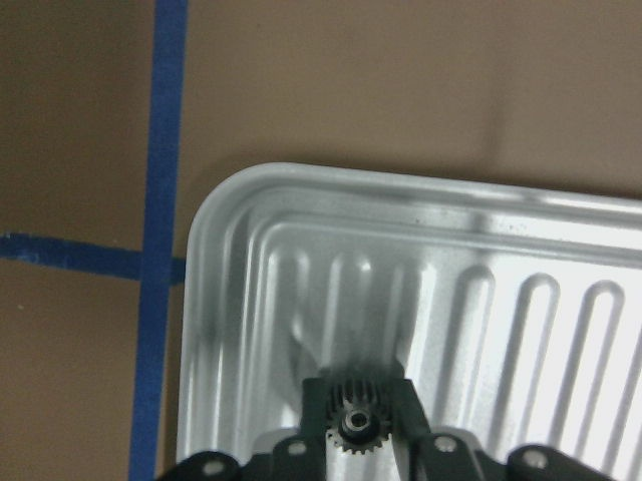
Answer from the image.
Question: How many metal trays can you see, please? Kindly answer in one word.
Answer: One

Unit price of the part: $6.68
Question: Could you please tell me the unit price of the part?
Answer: It is $6.68.

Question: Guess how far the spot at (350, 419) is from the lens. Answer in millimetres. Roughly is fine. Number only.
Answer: 139

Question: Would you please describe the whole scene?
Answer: A silvery metal tray with raised ribs sits on a brown surface marked with strips of blue tape. At the bottom edge, a black gripper holds a small dark toothed gear over the tray.

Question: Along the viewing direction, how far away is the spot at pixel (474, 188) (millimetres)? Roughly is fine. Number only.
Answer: 142

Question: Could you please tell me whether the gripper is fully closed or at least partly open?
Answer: The gripper is partly open, with its fingers on either side of a small gear.

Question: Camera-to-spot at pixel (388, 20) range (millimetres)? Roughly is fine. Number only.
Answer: 139

